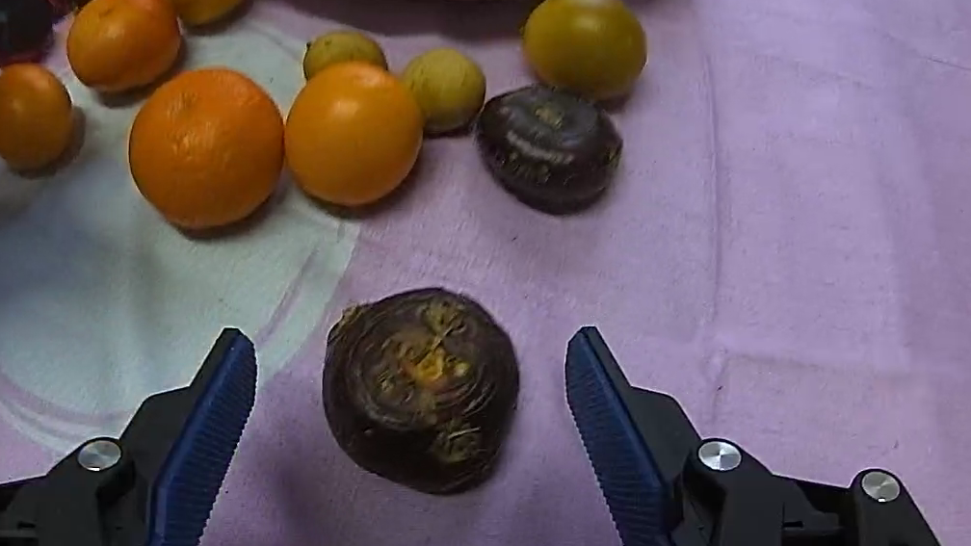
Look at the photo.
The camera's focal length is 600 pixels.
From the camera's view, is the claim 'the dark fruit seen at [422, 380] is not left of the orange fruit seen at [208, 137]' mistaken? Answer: no
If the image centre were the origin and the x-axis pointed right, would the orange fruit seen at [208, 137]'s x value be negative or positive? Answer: negative
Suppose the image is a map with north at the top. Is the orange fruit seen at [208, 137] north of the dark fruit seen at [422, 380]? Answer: yes
